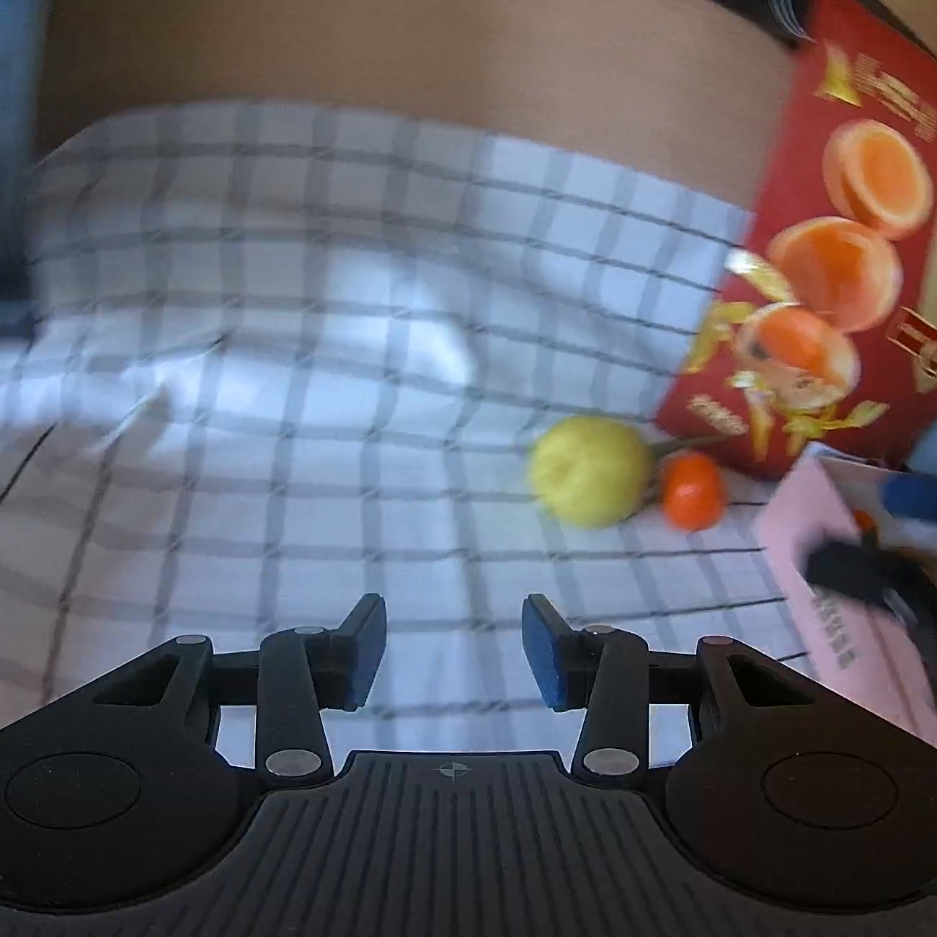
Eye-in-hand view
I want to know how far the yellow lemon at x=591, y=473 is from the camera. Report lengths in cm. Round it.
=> 25 centimeters
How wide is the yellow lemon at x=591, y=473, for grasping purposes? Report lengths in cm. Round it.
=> 6 centimeters
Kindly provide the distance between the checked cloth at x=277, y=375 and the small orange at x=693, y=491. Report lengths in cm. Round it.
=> 23 centimeters
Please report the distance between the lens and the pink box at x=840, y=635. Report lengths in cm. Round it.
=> 23 centimeters
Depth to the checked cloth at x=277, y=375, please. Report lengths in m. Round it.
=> 0.27 meters
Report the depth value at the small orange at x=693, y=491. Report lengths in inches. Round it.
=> 11 inches
